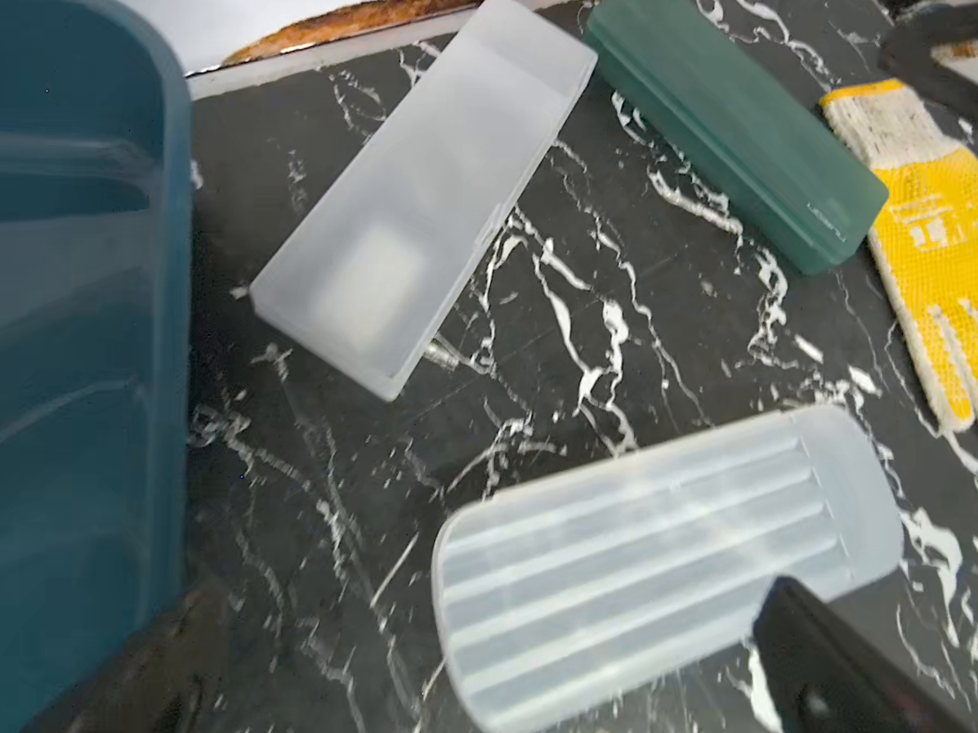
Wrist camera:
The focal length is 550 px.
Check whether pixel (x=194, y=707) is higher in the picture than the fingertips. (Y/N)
N
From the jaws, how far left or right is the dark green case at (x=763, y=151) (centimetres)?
right 14.9
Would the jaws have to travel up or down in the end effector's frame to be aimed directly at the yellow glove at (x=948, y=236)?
down
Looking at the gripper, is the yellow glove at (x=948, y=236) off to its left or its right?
right
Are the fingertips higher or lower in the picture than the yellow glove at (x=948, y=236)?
lower
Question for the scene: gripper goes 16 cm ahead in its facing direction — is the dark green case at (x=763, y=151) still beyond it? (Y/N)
Y
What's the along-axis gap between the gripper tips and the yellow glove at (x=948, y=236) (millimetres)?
264
